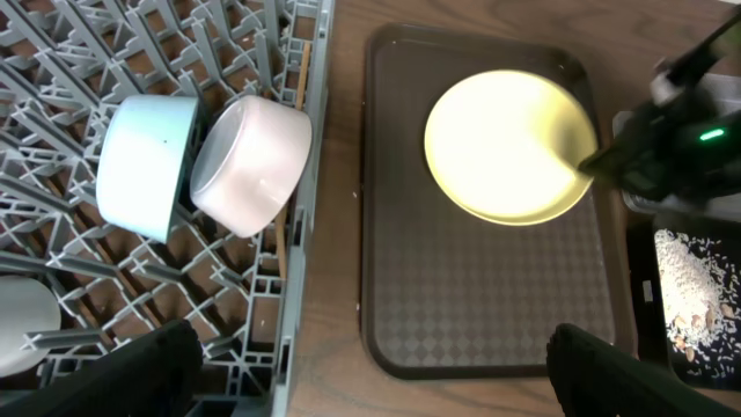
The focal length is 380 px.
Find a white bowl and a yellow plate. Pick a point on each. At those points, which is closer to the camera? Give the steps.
White bowl: pixel (248, 168), depth ≈ 26.3 cm
Yellow plate: pixel (511, 138), depth ≈ 45.3 cm
Compare the depths: 26.3 < 45.3
Answer: white bowl
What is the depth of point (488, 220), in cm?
41.8
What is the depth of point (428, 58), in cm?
47.1
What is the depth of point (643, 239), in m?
0.432
